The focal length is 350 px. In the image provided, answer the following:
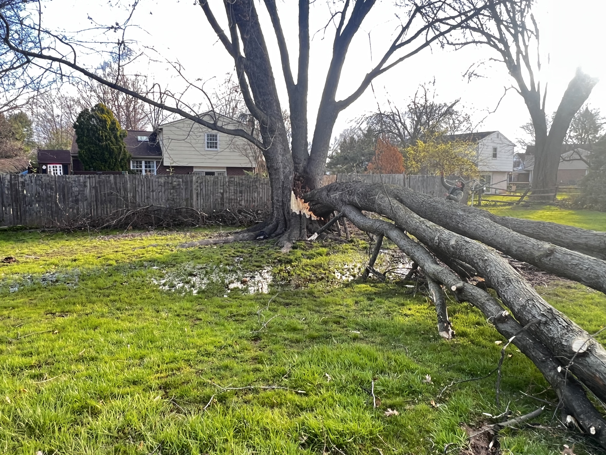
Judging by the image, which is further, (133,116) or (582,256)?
(133,116)

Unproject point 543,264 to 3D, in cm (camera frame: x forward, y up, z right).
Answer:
(341, -36, 234)

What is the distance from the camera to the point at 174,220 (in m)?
12.9

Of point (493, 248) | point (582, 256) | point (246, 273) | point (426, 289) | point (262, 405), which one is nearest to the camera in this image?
point (262, 405)

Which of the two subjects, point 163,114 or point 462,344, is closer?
point 462,344

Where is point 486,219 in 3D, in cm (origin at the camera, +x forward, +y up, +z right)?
(465, 11, 244)

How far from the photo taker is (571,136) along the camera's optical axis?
32.6m

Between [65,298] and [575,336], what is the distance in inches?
234

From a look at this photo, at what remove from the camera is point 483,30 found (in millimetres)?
10906

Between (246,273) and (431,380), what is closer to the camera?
(431,380)

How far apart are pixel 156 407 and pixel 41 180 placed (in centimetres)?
1237

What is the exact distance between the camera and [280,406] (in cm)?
255

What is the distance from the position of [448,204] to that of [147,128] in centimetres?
3443

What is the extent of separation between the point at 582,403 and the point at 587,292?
4.37 meters

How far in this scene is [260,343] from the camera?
11.9ft

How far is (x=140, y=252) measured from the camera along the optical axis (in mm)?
8281

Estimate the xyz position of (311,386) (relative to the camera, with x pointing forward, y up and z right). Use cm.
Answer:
(276, -125, 7)

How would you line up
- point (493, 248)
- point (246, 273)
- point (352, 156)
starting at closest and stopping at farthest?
1. point (493, 248)
2. point (246, 273)
3. point (352, 156)

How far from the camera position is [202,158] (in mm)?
25469

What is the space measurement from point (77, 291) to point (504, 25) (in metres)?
13.2

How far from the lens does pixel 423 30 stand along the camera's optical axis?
9.11 m

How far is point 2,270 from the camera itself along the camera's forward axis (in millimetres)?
6656

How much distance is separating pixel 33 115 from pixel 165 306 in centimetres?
1429
